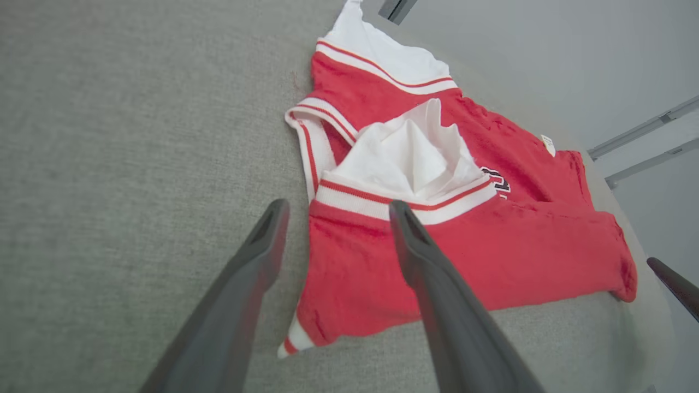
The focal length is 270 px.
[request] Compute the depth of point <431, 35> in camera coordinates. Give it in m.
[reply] Approximately 0.676 m.
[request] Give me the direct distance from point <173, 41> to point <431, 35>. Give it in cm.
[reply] Roughly 67.5 cm in a straight line.
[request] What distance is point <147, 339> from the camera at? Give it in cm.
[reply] Depth: 10.5 cm.
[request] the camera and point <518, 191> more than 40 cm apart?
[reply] No.
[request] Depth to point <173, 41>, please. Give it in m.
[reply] The depth is 0.165 m.
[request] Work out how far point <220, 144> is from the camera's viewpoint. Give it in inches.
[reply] Roughly 5.9 in from the viewpoint.
